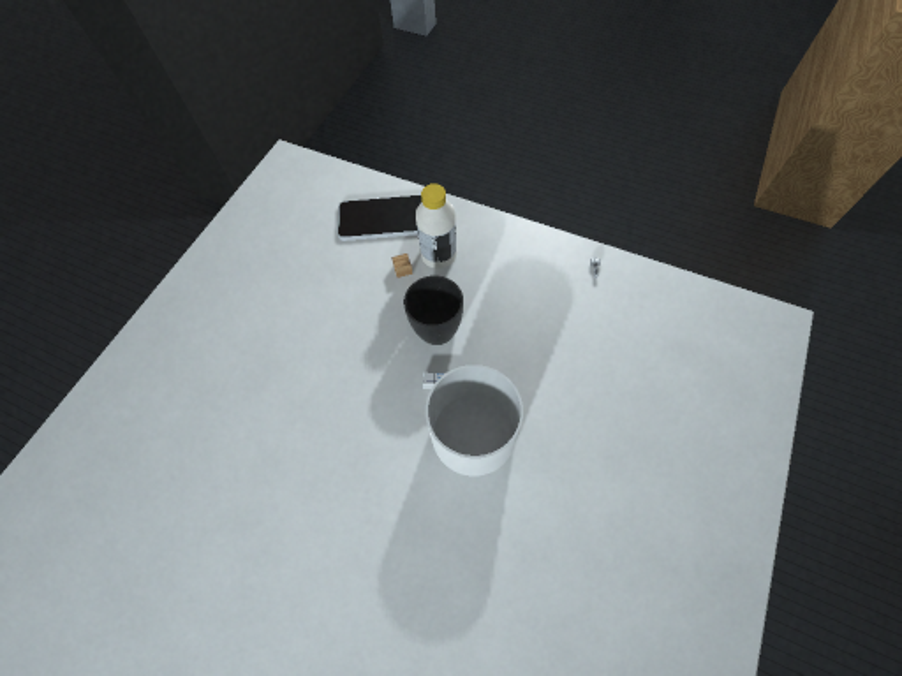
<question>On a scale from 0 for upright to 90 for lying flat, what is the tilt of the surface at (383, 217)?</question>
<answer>Approx. 90°.</answer>
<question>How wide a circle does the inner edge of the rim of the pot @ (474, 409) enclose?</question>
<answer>Approx. 4 in.</answer>
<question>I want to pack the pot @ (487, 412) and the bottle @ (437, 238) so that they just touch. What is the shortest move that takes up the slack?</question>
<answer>Approx. 8 in.</answer>
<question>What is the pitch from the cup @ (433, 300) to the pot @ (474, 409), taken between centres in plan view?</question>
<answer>Approx. 6 in.</answer>
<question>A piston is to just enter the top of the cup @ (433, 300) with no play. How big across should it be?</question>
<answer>Approx. 3 in.</answer>
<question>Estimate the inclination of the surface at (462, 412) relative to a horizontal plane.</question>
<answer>Approx. 0°.</answer>
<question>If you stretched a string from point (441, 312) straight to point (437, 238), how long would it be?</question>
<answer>Approx. 4 in.</answer>
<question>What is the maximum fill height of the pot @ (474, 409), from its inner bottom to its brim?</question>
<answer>Approx. 3 in.</answer>
